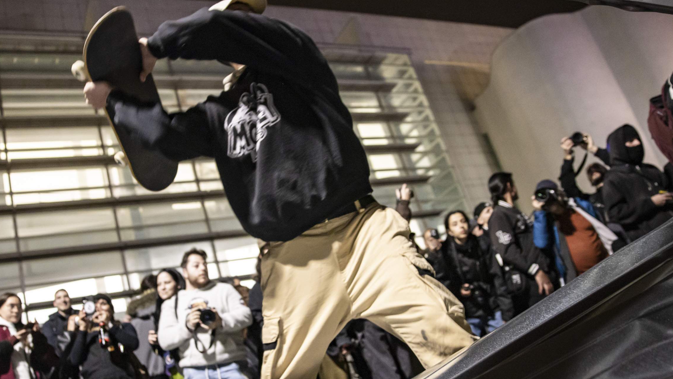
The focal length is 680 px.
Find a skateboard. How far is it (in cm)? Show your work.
Pixel: (124, 77)
Endpoints: (102, 17), (156, 190)
Span in the image = √((156 − 102)² + (190 − 17)²) = 181 px
Physical span ≈ 66.2 cm
Depth = focal length × physical span / span in the image = 680 × 66.2 / 181 = 248.7 cm
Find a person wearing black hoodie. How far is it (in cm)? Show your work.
Pixel: (292, 199)
Endpoints: (196, 12), (426, 366)
Span in the image = √((426 − 196)² + (366 − 12)²) = 422 px
Physical span ≈ 166.9 cm
Depth = focal length × physical span / span in the image = 680 × 166.9 / 422 = 268.9 cm
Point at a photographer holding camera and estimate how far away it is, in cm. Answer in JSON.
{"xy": [214, 359], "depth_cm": 450.3}
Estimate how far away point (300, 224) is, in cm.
273.3
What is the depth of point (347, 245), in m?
2.756
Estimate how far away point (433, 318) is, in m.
2.484
